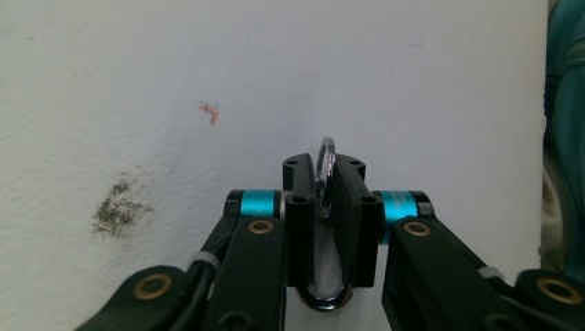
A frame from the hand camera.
is the teal sleeve located at (566, 124) closer than 17 centimeters to the camera
A: No
B: Yes
A

I want to know how far the surface at (167, 204) is from the camera.
A: 49.9 centimeters
B: 12.2 centimeters
C: 6.1 centimeters
D: 24.7 centimeters
B

What distance separates the surface at (29, 134) from the teal sleeve located at (566, 124)?
A: 60.1 centimeters
B: 35.4 centimeters
B

How far off is the tiny orange fleck located at (210, 112) from whoever took this picture?
A: 22.4 centimeters
B: 13.3 centimeters
B

how far away is the surface at (440, 46) from the camera in this shot
A: 38.9 centimeters
B: 23.7 centimeters
C: 14.5 centimeters
D: 8.8 centimeters
C

Please determine whether the surface at (66, 311) is closer to the camera than the surface at (536, 87).
A: No
B: Yes
B

distance the surface at (144, 240) and the tiny orange fleck located at (210, 112)
A: 11.6 centimeters
B: 6.0 centimeters
B

